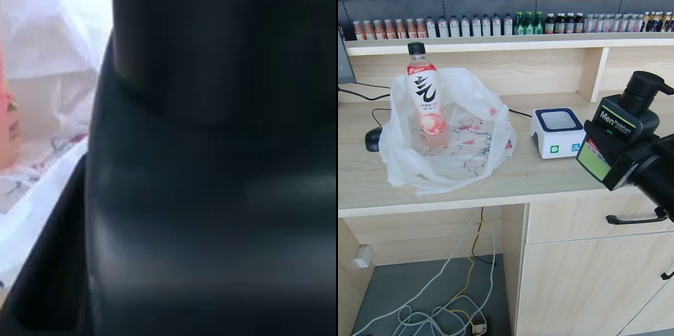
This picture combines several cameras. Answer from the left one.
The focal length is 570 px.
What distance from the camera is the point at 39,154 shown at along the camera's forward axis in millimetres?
472

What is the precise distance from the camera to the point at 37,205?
307mm

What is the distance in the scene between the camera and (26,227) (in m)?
0.30

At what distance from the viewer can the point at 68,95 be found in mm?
535

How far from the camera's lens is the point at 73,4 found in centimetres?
47.0

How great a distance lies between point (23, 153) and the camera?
47.3 cm

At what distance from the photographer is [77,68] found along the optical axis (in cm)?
52.2

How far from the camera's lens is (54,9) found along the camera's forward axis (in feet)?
1.57
